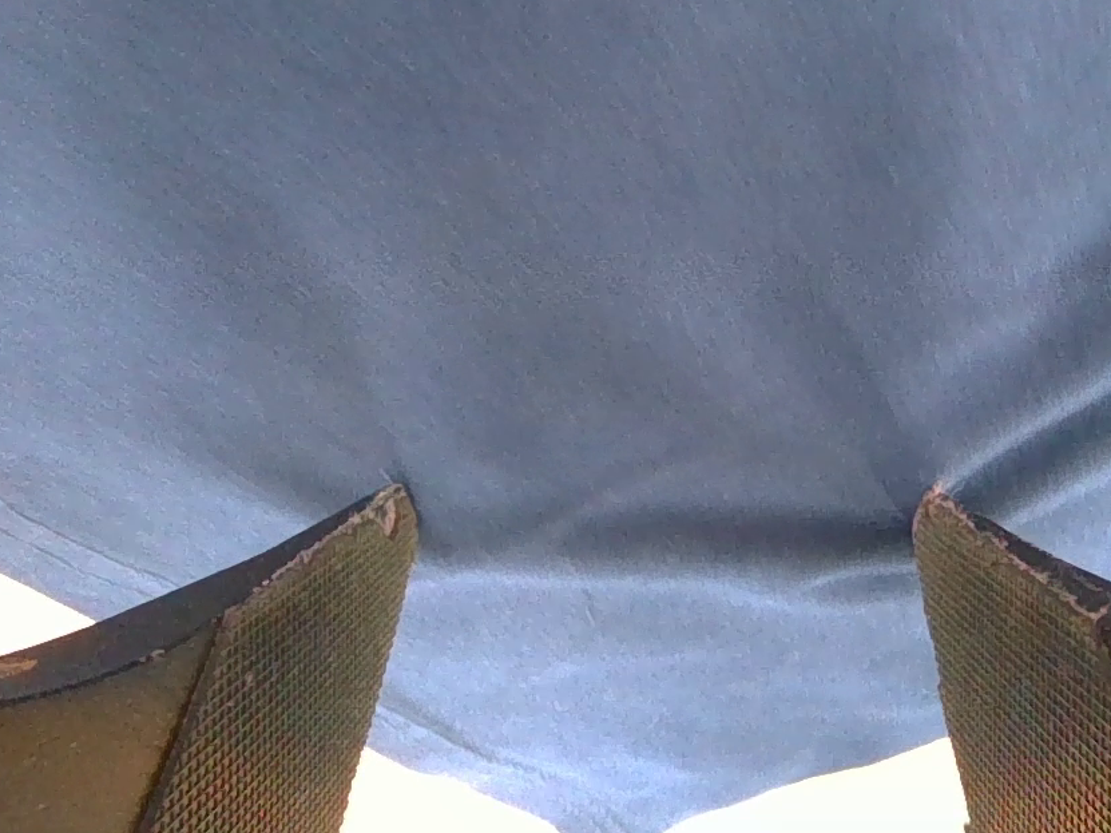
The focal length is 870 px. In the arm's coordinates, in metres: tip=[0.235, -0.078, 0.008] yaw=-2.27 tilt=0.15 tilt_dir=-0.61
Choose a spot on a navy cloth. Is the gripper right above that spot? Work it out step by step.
Navy cloth: at (674, 229)
Spot straight below the gripper: (661, 500)
Offset right in the image ~ 0.001 m
Offset up in the image ~ 0.055 m
Image right, in the arm's axes = (cos(yaw), sin(yaw)) = (cos(-2.27), sin(-2.27)) = (-0.644, -0.765)
Image up, in the arm's axes = (-sin(yaw), cos(yaw)) = (0.765, -0.644)
Move = offset right * image right + offset up * image up = 0.001 * (-0.644, -0.765) + 0.055 * (0.765, -0.644) = (0.041, -0.036) m
Target = tip + move = (0.235, -0.078) + (0.041, -0.036) = (0.276, -0.114) m
Length of the move = sqrt(0.041**2 + (-0.036)**2) = 0.055 m
Lined up (within 0.02 m)? 0.055 >= 0.02, so no
